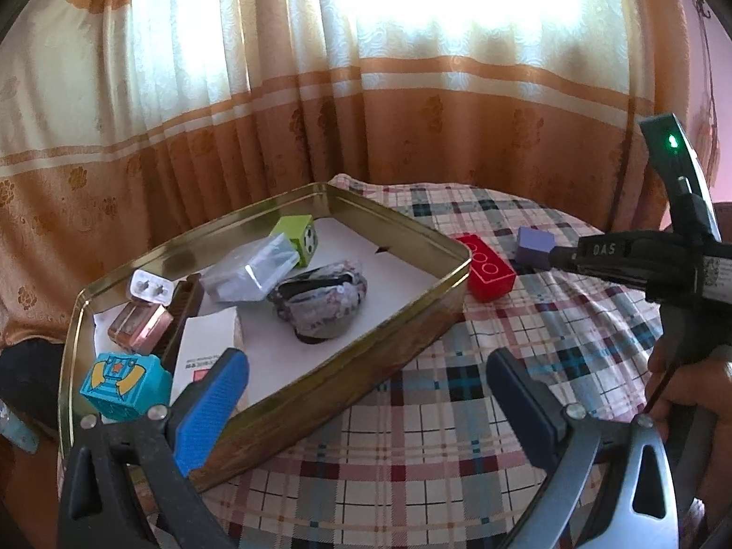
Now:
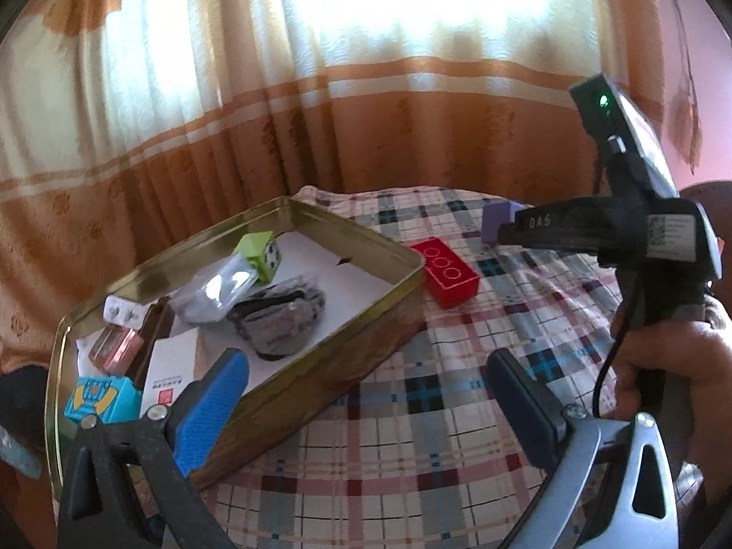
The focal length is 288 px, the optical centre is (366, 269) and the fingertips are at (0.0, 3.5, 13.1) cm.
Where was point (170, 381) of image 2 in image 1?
[206, 361]
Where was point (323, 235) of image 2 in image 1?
[361, 223]
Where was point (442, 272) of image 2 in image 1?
[481, 267]
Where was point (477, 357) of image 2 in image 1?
[513, 350]
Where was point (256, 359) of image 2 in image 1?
[296, 342]
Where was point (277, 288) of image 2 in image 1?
[322, 270]
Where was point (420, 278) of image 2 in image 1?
[466, 272]
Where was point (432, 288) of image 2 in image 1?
[470, 281]
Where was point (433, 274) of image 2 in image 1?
[473, 268]
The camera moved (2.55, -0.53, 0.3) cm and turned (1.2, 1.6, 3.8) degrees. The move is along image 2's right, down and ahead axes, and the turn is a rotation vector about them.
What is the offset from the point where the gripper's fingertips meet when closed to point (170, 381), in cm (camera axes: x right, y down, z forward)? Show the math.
Same point in image 1: (206, 361)
Lens distortion: too large to triangulate
Estimated depth ≈ 13.3 cm
Right of the camera ≈ -11.7 cm
Down from the camera ≈ 6.7 cm
Offset = (right, down, depth) − fingertips = (-11.7, 6.7, 13.3) − (0.0, 3.5, 13.1) = (-11.7, 3.2, 0.2) cm
Between the fingers? no
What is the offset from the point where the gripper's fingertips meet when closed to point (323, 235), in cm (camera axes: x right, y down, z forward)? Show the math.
Same point in image 1: (361, 223)
Lens distortion: small
With the camera's turn undone = (361, 223) rotated by (-1.2, -1.6, -3.8) degrees = (350, 230)
Shift in x = 350 − 323 = 27 px
Pixels from centre = 350 − 366 = -16 px
Depth = (focal length × move right − pixels from centre × move ahead) / shift = (288 × 2.55 − (-16) × 0.3) / 27 = (734.4 − (-4.8)) / 27 = 739.2 / 27 = 27.4 cm
Right of the camera = (x − centre x) × depth / focal length = (323 − 366) × 27.4 / 288 = -4.1 cm
Down from the camera = (y − centre y) × depth / focal length = (235 − 269) × 27.4 / 288 = -3.2 cm
Offset = (right, down, depth) − fingertips = (-4.1, -3.2, 27.4) − (0.0, 3.5, 13.1) = (-4.1, -6.7, 14.3) cm
Between the fingers? no
